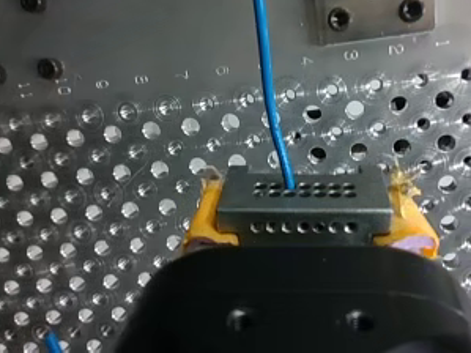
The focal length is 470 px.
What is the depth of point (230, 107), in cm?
22.8
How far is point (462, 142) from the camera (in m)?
0.220
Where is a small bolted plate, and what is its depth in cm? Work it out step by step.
Position in the image: (369, 7)
Edge pixels: (315, 10), (433, 10)
Span in the image = 433 - 315 = 118 px
Actual span: about 5.1 cm
Distance = focal length * actual span / span in the image = 470 * 5.1 / 118 = 20.3 cm
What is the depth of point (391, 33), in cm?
20.9
